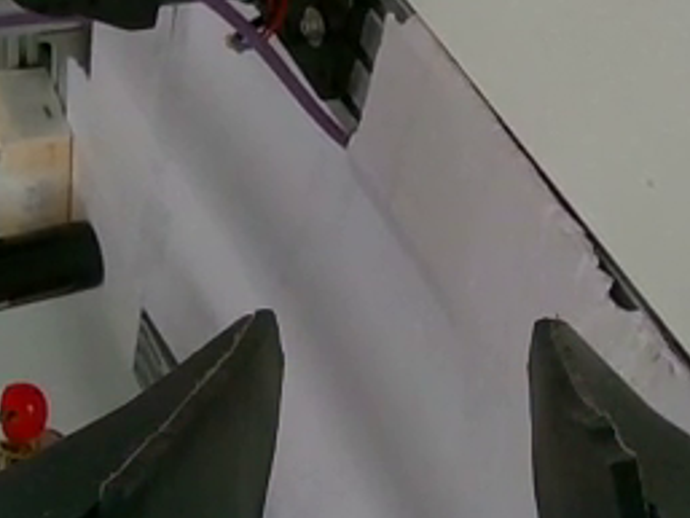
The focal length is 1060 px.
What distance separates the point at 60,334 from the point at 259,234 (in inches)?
26.65

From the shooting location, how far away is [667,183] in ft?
1.094

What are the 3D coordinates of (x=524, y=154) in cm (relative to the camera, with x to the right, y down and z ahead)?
(6.9, -4.0, 39.8)

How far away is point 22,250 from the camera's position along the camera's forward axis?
0.991 meters

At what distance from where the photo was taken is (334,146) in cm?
55.0

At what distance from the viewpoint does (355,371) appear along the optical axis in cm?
59.3

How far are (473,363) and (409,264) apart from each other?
0.061 metres

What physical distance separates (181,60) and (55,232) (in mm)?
353

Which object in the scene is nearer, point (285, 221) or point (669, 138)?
point (669, 138)

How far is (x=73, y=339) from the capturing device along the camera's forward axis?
1229 mm

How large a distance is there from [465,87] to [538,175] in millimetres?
54

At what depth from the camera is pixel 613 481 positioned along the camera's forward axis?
0.283 feet

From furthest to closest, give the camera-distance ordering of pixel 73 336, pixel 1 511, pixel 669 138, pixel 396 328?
pixel 73 336
pixel 396 328
pixel 669 138
pixel 1 511

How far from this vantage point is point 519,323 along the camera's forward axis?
0.429m

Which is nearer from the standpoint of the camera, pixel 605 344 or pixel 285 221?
pixel 605 344

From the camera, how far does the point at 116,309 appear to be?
3.371 feet

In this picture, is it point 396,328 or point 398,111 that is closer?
point 398,111

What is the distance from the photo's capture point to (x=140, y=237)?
0.903 m

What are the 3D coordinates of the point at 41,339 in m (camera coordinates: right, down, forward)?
(-0.385, 0.101, 1.392)

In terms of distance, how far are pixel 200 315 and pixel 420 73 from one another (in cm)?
41.2

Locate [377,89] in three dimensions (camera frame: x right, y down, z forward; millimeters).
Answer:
(15, -78, 485)

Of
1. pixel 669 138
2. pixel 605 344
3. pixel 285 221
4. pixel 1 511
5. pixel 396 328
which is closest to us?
pixel 1 511

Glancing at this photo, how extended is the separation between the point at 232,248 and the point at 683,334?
0.420m
